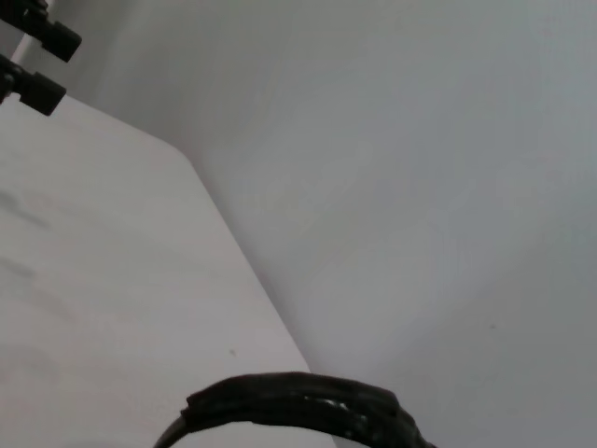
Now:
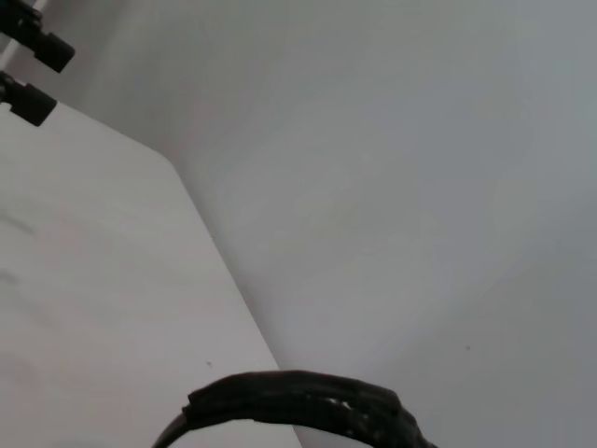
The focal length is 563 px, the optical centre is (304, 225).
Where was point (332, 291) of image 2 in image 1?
[350, 276]
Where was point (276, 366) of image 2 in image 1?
[298, 352]
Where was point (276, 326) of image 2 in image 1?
[296, 312]
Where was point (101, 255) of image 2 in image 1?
[119, 249]
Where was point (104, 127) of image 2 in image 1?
[116, 121]
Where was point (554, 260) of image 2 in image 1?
[576, 235]
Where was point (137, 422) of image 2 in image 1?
[163, 413]
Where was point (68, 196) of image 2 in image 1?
[84, 192]
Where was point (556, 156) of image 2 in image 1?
[574, 128]
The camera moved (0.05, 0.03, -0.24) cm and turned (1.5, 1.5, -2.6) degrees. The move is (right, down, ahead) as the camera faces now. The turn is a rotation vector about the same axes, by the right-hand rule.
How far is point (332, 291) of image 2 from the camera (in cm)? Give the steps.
Match in image 1: (350, 276)
Lens distortion: small
With the camera's turn undone = (350, 276) rotated by (-1.5, -1.5, 2.6) degrees = (333, 292)
Disparity in x = 333 - 332 = 1 px, too small to triangulate
Depth ≈ 53.5 cm
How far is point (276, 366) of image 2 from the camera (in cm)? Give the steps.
Match in image 1: (298, 352)
Lens distortion: small
With the camera's turn undone = (298, 352) rotated by (-1.5, -1.5, 2.6) degrees = (277, 367)
Disparity in x = 277 - 276 = 1 px, too small to triangulate
Depth ≈ 52.9 cm
